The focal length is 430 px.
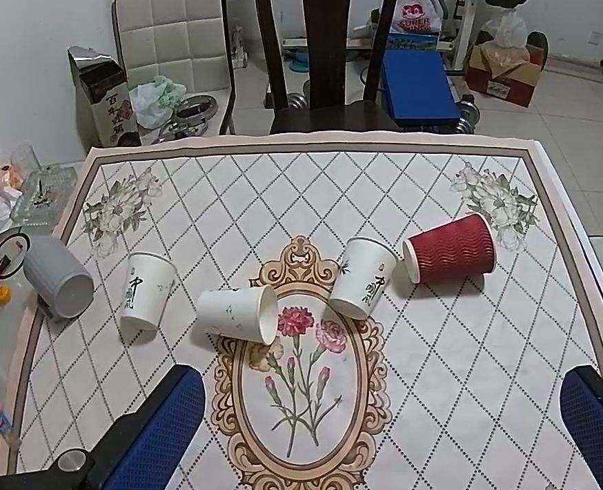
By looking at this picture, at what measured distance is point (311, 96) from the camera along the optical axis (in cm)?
132.6

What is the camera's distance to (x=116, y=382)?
0.511 metres

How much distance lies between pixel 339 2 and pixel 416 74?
74.5cm

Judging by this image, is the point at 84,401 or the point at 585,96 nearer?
the point at 84,401

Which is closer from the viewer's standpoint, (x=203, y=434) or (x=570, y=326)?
(x=203, y=434)

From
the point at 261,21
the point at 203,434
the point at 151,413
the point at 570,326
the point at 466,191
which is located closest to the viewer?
the point at 151,413

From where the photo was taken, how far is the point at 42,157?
979 mm

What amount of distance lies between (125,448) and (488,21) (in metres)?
2.356

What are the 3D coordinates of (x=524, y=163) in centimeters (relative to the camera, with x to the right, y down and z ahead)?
(41.0, -15.6, 70.6)

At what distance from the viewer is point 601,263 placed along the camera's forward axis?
2.959 ft

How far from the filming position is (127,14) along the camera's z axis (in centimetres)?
123.3

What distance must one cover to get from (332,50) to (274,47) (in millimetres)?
179

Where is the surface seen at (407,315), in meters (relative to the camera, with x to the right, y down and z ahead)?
(0.138, 0.094, 0.543)

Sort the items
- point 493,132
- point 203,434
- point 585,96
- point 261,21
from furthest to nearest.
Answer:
point 585,96 → point 493,132 → point 261,21 → point 203,434

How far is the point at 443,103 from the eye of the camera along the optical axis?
1.655 metres

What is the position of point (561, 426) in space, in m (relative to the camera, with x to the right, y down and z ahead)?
(0.314, 0.233, 0.423)

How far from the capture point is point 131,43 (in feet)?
4.287

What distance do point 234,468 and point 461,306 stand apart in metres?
0.362

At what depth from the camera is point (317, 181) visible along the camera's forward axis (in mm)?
696

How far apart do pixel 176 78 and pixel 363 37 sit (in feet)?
3.831

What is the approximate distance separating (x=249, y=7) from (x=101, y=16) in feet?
3.646

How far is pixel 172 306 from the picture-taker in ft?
1.882

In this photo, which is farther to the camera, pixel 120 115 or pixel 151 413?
pixel 120 115
